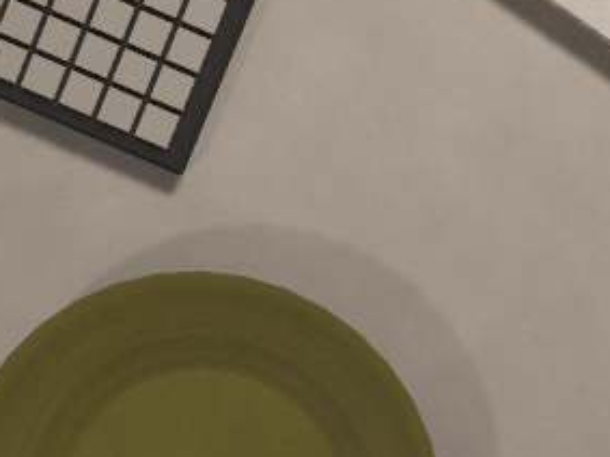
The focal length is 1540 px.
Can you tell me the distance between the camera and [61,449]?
74.5 cm

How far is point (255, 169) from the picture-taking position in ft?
2.414

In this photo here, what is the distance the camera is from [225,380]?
0.739m

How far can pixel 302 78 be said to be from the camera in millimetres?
731

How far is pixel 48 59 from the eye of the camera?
72.7 cm
